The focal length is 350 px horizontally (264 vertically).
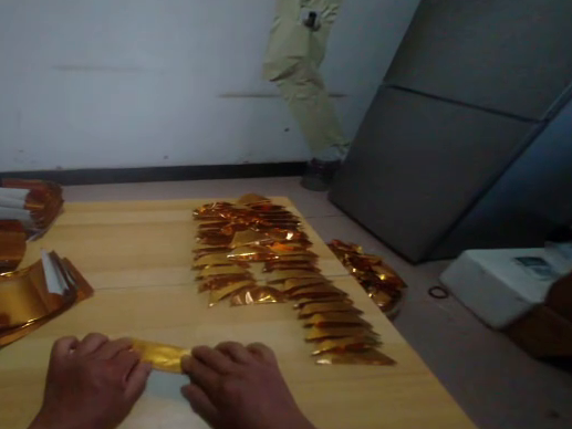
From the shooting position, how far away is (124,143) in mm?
1519

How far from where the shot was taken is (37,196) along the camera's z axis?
0.545 metres

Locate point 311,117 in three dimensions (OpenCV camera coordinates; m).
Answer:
(0.118, -0.640, 1.816)

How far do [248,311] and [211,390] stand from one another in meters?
0.155

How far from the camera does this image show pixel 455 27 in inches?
47.92

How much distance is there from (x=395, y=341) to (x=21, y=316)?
0.483 meters

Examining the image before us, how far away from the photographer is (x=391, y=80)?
1.334 metres

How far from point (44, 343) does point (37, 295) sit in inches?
3.18

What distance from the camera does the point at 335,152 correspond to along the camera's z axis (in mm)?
2011

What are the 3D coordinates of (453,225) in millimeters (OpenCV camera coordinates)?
(530, 45, 1372)

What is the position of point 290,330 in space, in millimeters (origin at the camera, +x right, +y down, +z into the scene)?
(3, 201, 485)

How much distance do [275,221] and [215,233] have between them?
5.16 inches

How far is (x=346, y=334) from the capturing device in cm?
50.2

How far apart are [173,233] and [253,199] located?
0.735 ft

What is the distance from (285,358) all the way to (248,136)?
148.0cm

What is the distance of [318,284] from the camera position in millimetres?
576

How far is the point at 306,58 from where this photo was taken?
59.68 inches

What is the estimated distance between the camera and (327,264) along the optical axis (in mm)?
626
